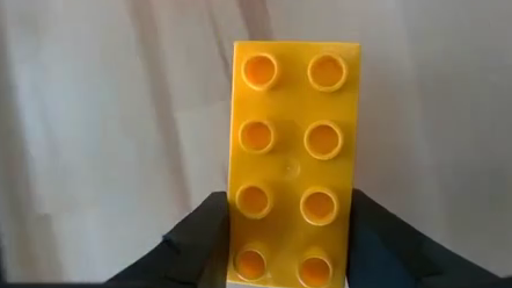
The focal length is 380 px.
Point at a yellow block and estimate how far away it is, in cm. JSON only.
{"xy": [295, 78], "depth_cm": 9.0}
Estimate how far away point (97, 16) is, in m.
0.158
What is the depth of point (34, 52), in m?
0.166
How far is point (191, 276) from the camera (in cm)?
6.1
